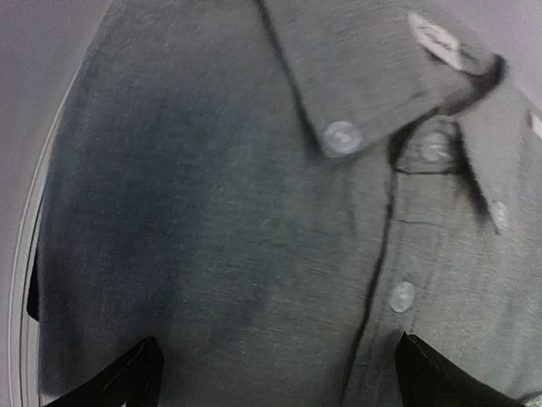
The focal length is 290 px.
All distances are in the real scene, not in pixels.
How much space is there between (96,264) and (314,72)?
0.109 meters

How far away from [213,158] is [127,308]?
0.062 meters

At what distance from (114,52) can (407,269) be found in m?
0.148

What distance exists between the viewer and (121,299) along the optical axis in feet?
0.290

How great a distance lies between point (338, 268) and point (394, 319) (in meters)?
0.032

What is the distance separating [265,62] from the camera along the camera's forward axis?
0.338ft

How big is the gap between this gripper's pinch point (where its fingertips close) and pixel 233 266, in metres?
0.037

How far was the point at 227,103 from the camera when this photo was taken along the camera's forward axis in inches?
3.92

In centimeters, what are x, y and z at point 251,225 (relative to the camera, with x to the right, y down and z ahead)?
(-0.8, 0.5, 9.8)

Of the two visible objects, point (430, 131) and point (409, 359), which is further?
point (430, 131)

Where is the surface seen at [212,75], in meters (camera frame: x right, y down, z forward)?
(-0.024, -0.051, 0.099)

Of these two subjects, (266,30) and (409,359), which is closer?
(409,359)

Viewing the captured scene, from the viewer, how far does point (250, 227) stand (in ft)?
0.323

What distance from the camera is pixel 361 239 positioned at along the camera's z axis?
0.104m

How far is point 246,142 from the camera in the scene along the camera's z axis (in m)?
0.100

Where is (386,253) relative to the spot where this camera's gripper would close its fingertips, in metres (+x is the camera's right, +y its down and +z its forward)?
(0.041, -0.036, 0.011)

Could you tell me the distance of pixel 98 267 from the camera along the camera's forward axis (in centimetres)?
8.8

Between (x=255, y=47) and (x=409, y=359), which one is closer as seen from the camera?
(x=409, y=359)

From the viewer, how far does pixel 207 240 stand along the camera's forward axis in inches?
3.77

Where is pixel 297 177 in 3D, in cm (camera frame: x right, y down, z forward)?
(0.8, -1.1, 10.2)

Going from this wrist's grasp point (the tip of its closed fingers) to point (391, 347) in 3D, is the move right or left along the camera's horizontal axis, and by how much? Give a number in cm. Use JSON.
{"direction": "right", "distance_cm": 4.5}

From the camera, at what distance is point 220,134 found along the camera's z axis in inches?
3.88

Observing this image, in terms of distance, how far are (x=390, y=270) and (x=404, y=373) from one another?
4.0 cm

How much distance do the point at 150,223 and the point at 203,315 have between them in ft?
0.121
